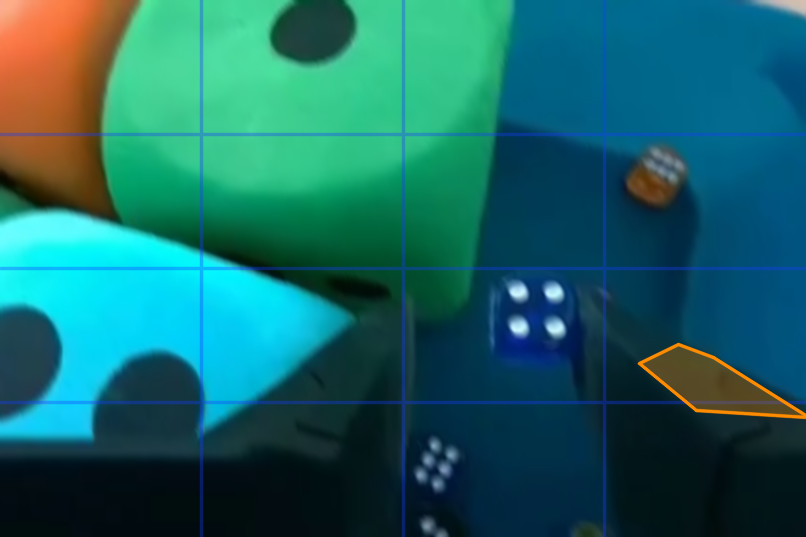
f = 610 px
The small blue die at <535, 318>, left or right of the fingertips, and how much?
Right 0.6 centimeters.

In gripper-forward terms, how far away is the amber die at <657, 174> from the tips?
8.1 centimeters.

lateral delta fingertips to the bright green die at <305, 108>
Left 3.6 centimeters.

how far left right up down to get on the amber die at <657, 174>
Right 5.6 centimeters / up 0.1 centimeters.

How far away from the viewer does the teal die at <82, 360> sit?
9.5 centimeters.

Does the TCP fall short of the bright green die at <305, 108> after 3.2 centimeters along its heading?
No.

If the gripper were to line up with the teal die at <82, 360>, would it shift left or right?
Left.

